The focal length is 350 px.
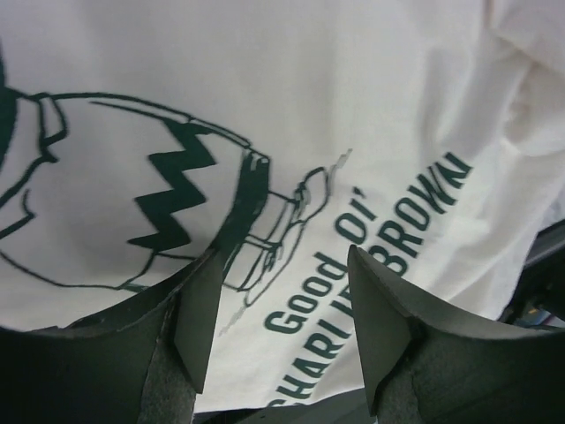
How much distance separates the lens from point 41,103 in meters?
0.10

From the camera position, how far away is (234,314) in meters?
0.18

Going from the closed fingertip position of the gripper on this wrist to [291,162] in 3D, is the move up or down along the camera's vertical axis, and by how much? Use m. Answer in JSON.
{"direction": "up", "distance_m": 0.042}

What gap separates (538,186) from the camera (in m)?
0.29

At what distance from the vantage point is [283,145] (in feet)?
0.51

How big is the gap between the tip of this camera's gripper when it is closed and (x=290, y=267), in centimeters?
4.1

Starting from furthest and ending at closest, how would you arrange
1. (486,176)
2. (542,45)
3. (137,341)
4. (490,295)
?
(490,295) → (486,176) → (542,45) → (137,341)

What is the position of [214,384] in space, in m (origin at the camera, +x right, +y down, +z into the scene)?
(-0.042, 0.098, 0.198)

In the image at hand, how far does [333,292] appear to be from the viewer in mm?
213

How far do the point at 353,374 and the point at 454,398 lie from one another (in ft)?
0.67

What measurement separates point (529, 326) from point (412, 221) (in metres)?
0.32

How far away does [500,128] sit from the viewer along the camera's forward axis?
0.754ft

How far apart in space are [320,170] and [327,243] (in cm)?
4.6

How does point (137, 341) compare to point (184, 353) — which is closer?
point (137, 341)

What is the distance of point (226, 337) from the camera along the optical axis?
0.19 meters

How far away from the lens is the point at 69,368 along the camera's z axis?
0.05 metres

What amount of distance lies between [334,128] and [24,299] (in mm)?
145

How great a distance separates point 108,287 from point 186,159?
0.06 meters

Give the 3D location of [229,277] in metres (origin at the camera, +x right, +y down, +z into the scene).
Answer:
(-0.029, 0.032, 0.172)

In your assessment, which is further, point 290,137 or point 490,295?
point 490,295

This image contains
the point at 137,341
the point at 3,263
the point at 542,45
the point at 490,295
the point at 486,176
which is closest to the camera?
the point at 137,341

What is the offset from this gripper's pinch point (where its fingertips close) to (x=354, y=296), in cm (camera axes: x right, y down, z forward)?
(2.8, 1.3, -1.5)

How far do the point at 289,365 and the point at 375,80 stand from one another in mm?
173

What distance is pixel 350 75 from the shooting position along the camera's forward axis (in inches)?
6.09

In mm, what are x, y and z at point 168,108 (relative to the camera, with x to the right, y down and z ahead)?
(-43, -38, 124)

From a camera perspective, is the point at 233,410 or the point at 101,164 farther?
the point at 233,410

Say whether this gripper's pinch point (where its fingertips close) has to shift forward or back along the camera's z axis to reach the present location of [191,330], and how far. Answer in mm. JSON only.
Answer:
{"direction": "back", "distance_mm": 48}
